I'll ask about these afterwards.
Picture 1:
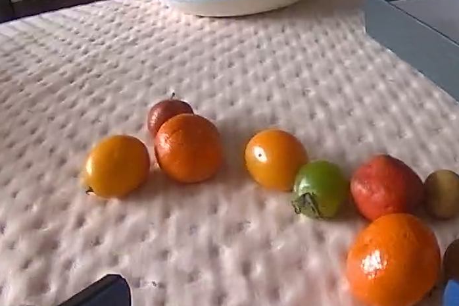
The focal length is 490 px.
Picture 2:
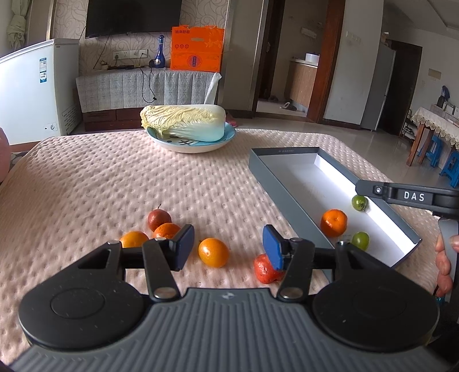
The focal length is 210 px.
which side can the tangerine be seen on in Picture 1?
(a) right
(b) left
(a) right
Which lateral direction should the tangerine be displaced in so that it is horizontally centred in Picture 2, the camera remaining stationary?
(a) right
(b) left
(b) left
